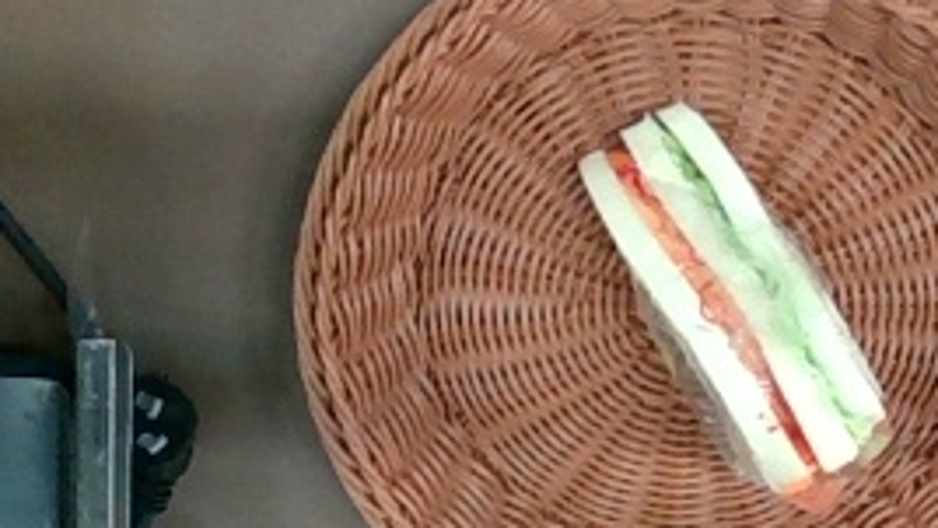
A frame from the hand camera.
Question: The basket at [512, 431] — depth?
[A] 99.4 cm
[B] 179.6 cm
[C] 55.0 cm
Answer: C

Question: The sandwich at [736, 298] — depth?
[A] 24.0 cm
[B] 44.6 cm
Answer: B

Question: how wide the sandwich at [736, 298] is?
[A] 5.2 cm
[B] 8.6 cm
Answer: A

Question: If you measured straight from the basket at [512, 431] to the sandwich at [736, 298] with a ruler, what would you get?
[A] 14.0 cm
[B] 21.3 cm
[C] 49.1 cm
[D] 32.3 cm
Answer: A

